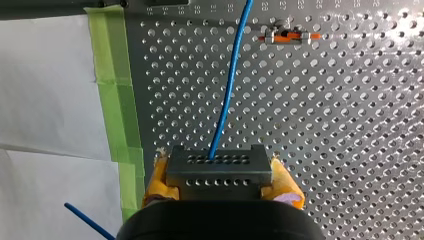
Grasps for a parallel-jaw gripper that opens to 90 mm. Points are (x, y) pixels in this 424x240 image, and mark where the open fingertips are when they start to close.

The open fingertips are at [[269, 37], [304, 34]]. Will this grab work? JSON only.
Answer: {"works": false, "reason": "too_narrow"}

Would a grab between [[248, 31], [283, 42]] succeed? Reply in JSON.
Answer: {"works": false, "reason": "finger_hits_object"}

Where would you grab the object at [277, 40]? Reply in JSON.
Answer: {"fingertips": [[284, 57], [288, 13]]}

